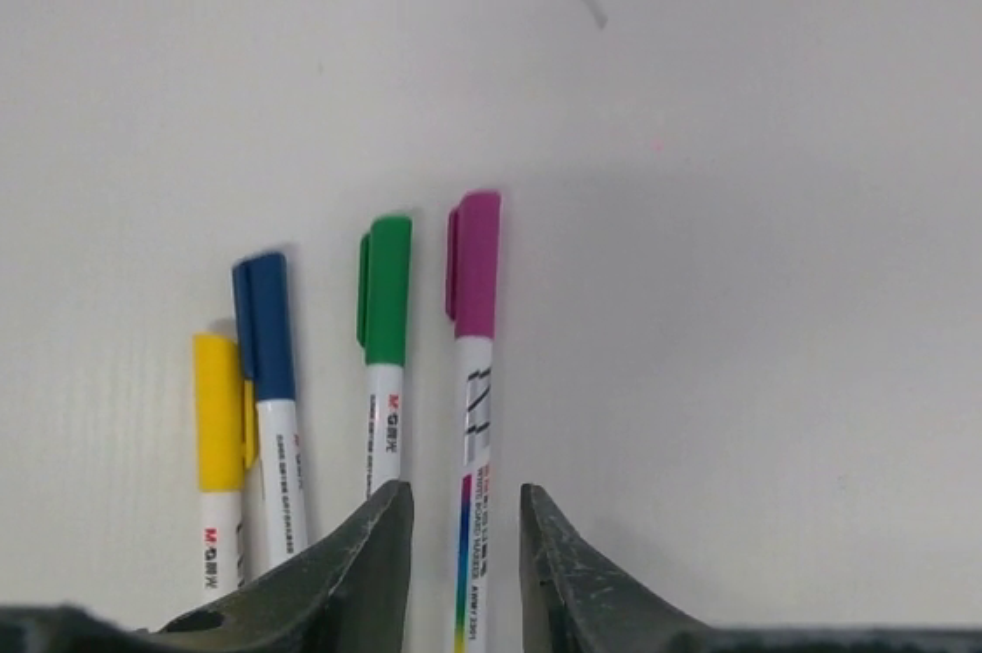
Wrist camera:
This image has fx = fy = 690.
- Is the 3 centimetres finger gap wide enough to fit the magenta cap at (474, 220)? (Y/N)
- Y
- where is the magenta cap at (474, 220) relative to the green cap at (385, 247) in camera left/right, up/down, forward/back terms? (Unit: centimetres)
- right by 2.4 centimetres, up by 0.8 centimetres and forward by 0.4 centimetres
